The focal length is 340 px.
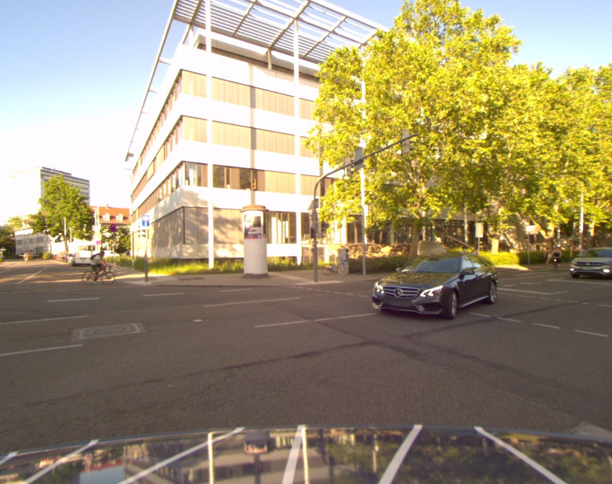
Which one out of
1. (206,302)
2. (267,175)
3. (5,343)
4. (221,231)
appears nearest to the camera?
(5,343)

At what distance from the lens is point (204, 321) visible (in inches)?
321

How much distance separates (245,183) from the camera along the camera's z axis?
35959 mm

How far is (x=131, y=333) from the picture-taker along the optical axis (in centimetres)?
705

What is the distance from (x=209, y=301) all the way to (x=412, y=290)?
22.7ft

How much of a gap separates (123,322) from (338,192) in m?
17.1

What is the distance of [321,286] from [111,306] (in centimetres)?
957

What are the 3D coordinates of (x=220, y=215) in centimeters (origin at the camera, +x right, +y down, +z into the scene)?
(-742, -227, 2970)

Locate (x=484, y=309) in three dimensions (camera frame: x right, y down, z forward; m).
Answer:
(4.96, 1.88, 9.65)

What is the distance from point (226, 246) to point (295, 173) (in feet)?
32.6

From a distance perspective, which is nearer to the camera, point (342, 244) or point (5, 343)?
point (5, 343)

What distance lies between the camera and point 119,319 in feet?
28.5

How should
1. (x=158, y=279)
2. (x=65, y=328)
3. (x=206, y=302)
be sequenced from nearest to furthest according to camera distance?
(x=65, y=328)
(x=206, y=302)
(x=158, y=279)

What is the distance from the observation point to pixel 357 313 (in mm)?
9092

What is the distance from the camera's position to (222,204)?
2974 cm

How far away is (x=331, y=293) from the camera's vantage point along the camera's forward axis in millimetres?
13926

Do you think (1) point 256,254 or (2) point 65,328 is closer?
(2) point 65,328

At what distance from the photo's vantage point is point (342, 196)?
2368 centimetres

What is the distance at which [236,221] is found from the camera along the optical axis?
100 ft

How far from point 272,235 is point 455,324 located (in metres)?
26.4

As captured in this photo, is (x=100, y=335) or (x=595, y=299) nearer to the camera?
(x=100, y=335)

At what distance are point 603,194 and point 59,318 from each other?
4922cm

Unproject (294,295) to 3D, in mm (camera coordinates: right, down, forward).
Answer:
(-445, 2021, 12923)
